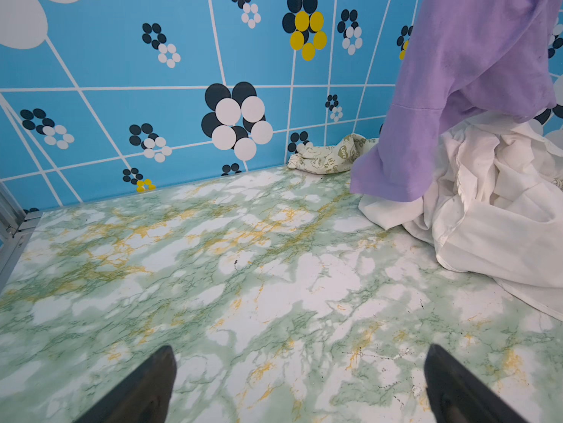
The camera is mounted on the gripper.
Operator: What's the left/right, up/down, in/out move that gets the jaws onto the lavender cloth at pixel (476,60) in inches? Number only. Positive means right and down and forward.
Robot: [+8.1, -4.0, +10.5]
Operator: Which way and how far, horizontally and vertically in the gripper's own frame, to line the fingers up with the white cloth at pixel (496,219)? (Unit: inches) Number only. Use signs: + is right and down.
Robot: [+11.1, +3.2]
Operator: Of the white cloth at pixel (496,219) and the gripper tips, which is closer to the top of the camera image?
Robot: The white cloth at pixel (496,219)
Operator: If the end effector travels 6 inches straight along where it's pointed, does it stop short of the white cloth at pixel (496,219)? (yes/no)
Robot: Yes
